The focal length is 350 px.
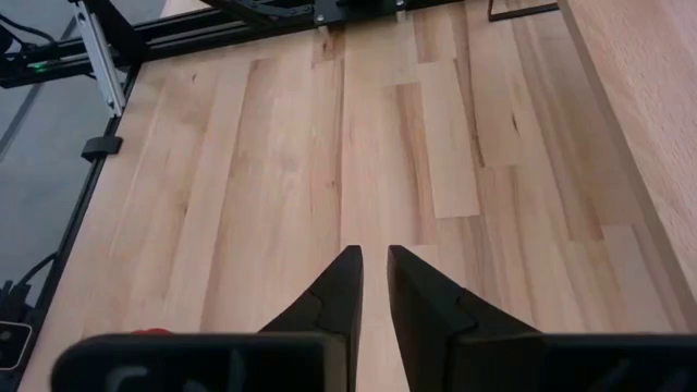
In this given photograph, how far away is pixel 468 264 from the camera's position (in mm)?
316

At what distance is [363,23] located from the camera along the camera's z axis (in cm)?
49.0

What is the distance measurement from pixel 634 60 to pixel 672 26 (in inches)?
1.38

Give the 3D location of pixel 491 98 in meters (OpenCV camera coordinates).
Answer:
(0.161, -0.110, 0.389)

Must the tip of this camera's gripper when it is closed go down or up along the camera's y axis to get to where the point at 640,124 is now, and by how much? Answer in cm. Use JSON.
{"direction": "up", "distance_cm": 5.7}

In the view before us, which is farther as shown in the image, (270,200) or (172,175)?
(172,175)

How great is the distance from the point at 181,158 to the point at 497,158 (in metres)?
0.37

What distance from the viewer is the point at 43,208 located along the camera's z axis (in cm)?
46.6

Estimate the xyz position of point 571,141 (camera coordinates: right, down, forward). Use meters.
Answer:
(0.222, -0.056, 0.346)

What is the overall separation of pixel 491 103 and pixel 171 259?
0.39 m

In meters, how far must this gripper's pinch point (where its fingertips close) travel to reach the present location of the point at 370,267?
0.23

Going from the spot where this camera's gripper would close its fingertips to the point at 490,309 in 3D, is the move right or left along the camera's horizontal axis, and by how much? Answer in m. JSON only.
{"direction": "right", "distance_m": 0.017}

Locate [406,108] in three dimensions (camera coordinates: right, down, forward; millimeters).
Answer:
(71, -103, 408)

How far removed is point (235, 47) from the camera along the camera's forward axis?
529 mm

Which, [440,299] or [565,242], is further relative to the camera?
[565,242]

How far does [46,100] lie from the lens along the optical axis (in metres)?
0.58

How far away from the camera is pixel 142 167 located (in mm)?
459

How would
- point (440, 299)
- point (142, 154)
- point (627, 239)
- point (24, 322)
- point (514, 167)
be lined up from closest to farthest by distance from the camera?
point (440, 299), point (627, 239), point (514, 167), point (24, 322), point (142, 154)

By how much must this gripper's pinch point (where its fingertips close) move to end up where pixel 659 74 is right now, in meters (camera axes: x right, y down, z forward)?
(0.163, -0.087, 0.085)

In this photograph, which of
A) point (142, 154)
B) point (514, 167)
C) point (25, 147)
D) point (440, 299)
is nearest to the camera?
point (440, 299)

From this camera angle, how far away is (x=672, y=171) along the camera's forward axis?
16.9 centimetres

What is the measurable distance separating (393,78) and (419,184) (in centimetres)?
15.0

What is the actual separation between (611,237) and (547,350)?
33.3 cm

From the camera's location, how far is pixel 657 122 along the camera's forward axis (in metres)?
0.18

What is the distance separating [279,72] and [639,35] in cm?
38.8

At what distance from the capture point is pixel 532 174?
0.34 meters
